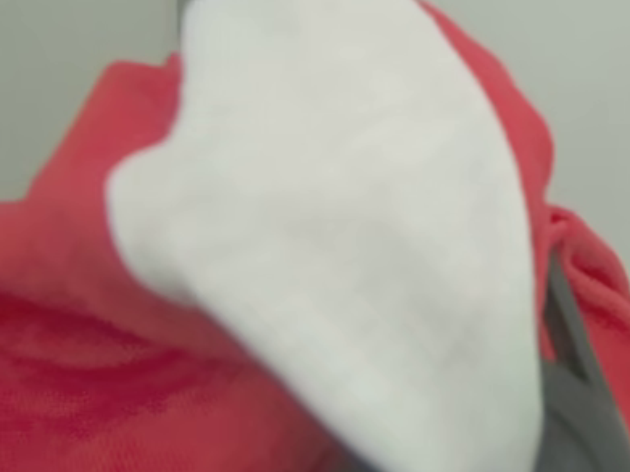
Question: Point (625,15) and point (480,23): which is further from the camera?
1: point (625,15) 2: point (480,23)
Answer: 2

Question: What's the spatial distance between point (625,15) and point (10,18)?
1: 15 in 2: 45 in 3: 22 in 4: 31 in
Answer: 3

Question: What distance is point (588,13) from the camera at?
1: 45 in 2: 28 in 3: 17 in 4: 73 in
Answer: 2

